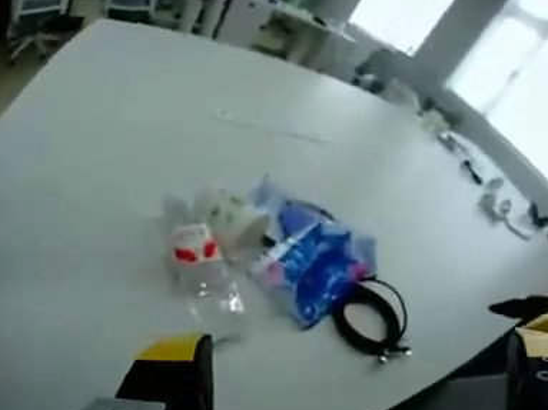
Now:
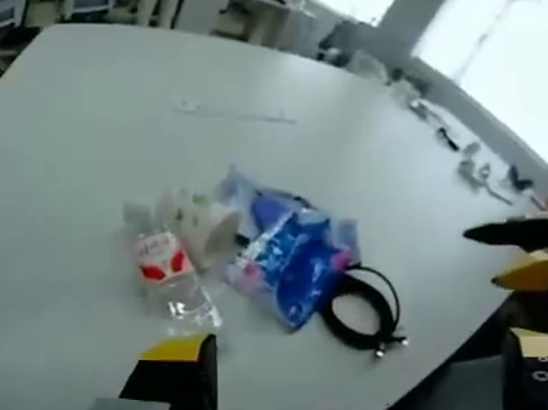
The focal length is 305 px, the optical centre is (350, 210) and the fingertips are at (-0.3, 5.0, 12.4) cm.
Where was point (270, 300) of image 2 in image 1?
[289, 297]
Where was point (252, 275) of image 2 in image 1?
[274, 272]
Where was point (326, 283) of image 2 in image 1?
[341, 290]
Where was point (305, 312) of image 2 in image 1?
[318, 313]
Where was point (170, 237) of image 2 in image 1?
[205, 229]
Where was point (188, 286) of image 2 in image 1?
[216, 273]
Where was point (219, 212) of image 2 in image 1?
[252, 213]
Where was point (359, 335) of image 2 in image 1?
[367, 340]
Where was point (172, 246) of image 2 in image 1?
[206, 236]
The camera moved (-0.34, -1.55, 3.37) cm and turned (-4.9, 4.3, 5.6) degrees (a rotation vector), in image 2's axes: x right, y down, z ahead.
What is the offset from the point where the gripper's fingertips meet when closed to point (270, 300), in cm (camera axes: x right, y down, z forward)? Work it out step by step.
Match in image 1: (289, 297)
Lens distortion: small
With the camera's turn undone = (289, 297) rotated by (4.9, -4.3, -5.6) degrees = (274, 277)
Disparity in y = 277 - 300 = -23 px
Pixels from centre = 277 - 210 = 67 px
Depth = (focal length × move down - pixels from centre × move ahead) / disparity = (305 × (-1.55) - 67 × 3.37) / (-23) = (-472.75 - 225.79) / (-23) = -698.54 / (-23) = 30.4 cm
Right of the camera ≈ -8.5 cm
Down from the camera ≈ 9.6 cm
From the fingertips = (right, down, depth) - fingertips = (-8.5, 9.6, 30.4) - (-0.3, 5.0, 12.4) = (-8.2, 4.6, 18.0) cm
Between the fingers? no
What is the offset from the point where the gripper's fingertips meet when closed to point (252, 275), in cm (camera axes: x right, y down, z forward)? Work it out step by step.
Match in image 1: (274, 272)
Lens distortion: small
With the camera's turn undone = (274, 272) rotated by (4.9, -4.3, -5.6) degrees = (256, 255)
Disparity in y = 255 - 275 = -20 px
Pixels from centre = 255 - 210 = 45 px
Depth = (focal length × move down - pixels from centre × move ahead) / disparity = (305 × (-1.55) - 45 × 3.37) / (-20) = (-472.75 - 151.65) / (-20) = -624.4 / (-20) = 31.2 cm
Right of the camera ≈ -10.6 cm
Down from the camera ≈ 7.0 cm
From the fingertips = (right, down, depth) - fingertips = (-10.6, 7.0, 31.2) - (-0.3, 5.0, 12.4) = (-10.3, 2.0, 18.8) cm
Between the fingers? no
